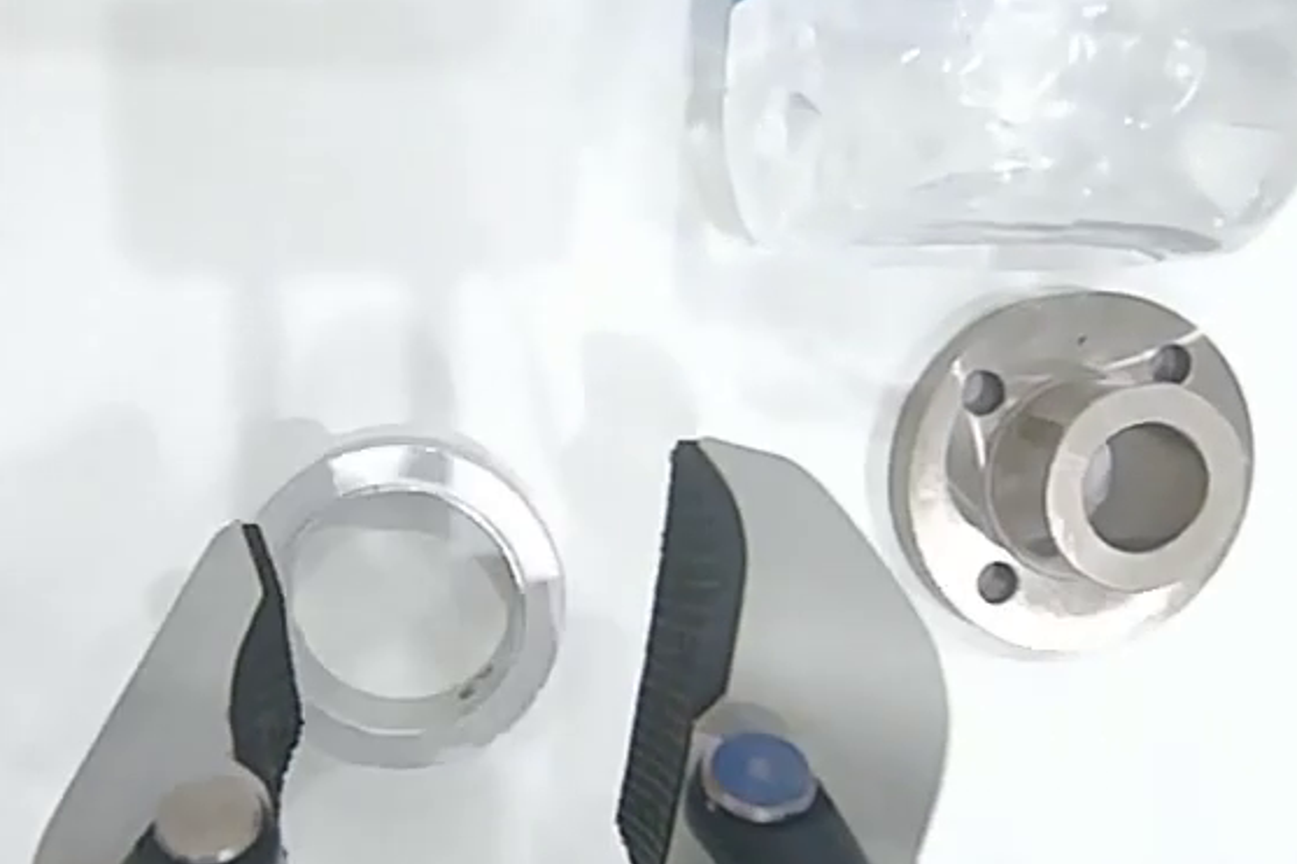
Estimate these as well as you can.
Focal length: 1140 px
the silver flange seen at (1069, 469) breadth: 52 mm
